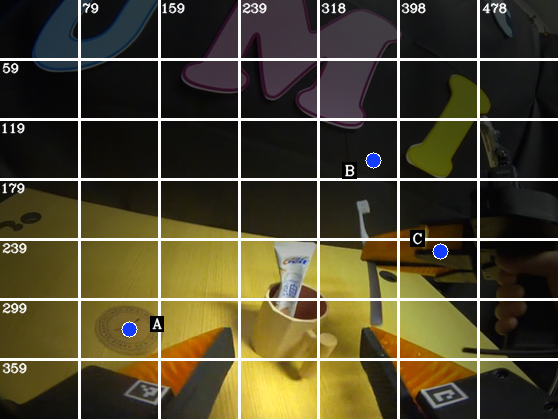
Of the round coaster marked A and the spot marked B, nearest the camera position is the round coaster marked A.
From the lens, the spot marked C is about 18.0 centimeters away.
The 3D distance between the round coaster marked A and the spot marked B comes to 56.7 centimeters.
